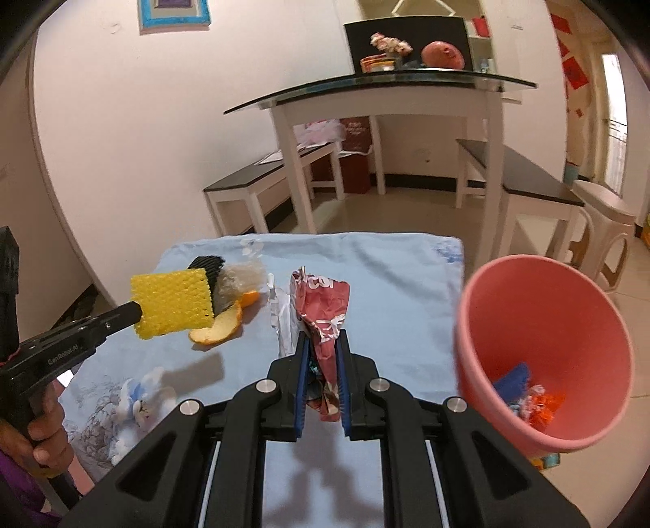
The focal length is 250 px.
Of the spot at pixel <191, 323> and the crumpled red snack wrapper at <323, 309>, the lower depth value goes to the crumpled red snack wrapper at <323, 309>.
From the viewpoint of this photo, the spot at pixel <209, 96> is 36 inches away.
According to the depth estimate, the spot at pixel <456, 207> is 55 inches from the camera.
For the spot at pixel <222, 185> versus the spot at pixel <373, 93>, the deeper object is the spot at pixel <222, 185>.
